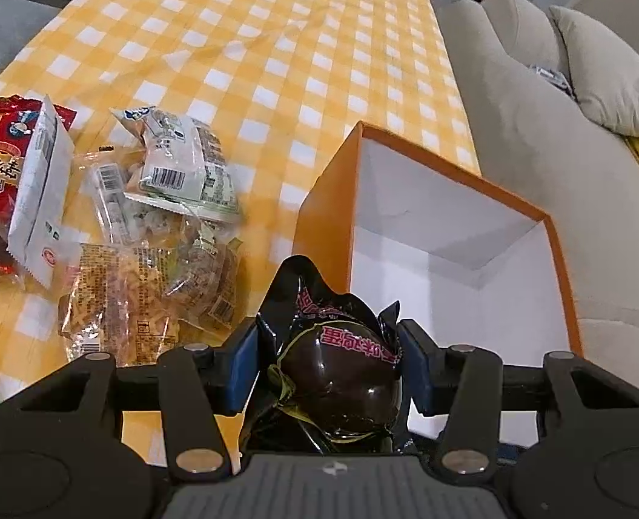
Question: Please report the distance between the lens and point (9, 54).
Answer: approximately 80.0 cm

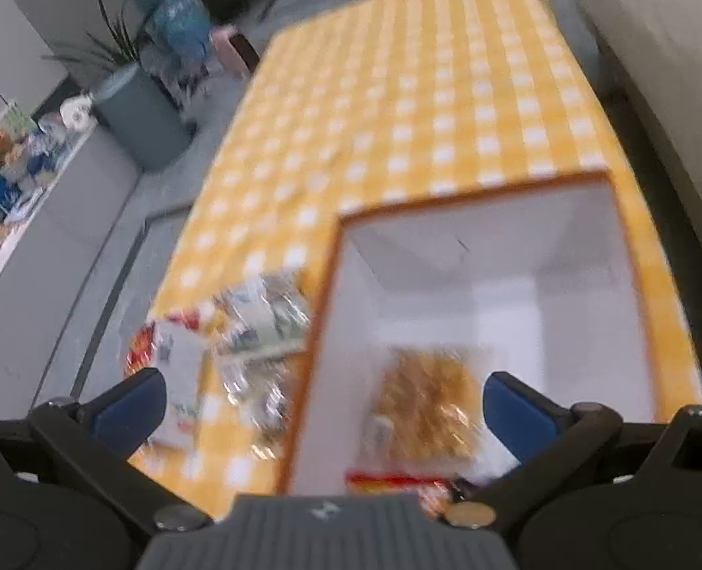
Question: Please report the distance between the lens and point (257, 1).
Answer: approximately 292.1 cm

